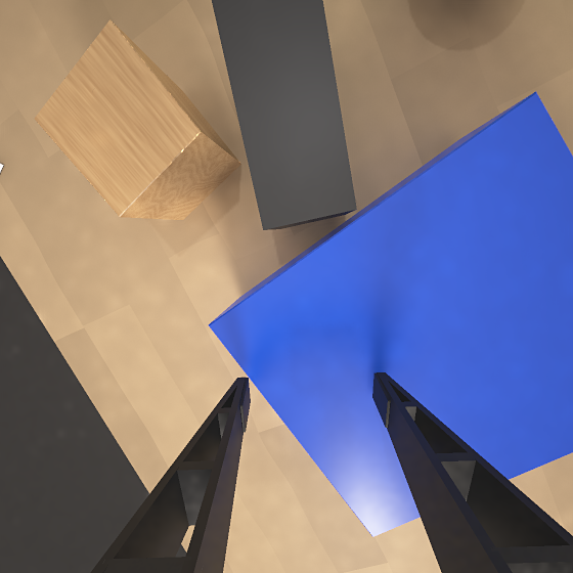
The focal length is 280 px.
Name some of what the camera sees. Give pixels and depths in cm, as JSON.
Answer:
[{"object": "block", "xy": [287, 108], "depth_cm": 13.1}, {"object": "box", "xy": [429, 315], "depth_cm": 14.2}]

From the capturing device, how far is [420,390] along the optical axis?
151 mm

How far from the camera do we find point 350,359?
15.2 cm

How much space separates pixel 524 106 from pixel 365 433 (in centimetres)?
17.4

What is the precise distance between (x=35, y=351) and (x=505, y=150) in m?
1.402

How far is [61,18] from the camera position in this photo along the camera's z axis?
0.195m

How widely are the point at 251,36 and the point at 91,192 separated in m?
0.169

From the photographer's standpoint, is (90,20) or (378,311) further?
(90,20)

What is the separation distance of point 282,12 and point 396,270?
0.126m

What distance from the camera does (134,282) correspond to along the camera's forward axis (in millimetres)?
230

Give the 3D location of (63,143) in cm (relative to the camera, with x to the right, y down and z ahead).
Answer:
(-11.2, -7.2, 14.1)

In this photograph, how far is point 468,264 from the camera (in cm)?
13.5

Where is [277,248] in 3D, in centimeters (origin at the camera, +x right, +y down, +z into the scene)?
(-0.7, -2.9, 21.0)

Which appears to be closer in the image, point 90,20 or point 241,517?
point 90,20

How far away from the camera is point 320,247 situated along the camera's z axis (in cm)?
14.1

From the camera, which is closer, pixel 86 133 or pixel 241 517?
pixel 86 133

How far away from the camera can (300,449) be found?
9.62 inches

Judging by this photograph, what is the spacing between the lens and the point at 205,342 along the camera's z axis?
23.4cm
